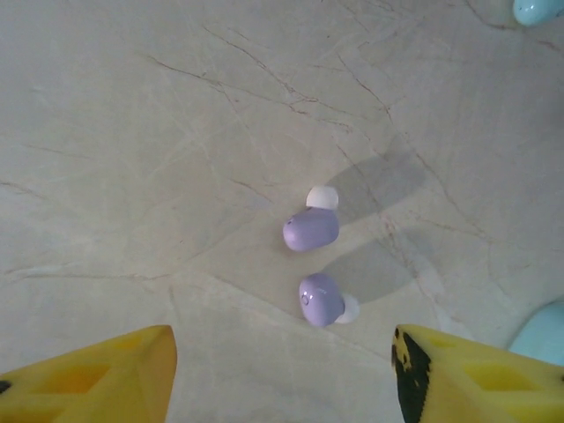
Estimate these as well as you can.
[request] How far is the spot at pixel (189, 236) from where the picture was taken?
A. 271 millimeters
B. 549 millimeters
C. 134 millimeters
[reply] C
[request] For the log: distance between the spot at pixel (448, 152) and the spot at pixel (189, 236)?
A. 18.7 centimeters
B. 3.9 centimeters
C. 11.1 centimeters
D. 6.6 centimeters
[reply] C
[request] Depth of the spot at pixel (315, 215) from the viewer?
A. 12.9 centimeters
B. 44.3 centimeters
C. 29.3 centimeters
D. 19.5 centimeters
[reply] A
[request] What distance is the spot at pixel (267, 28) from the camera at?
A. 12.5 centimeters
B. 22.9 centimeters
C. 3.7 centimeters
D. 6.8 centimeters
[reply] A
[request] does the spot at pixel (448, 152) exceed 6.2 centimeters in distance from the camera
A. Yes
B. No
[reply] A
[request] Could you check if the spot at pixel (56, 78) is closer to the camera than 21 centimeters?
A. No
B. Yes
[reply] B
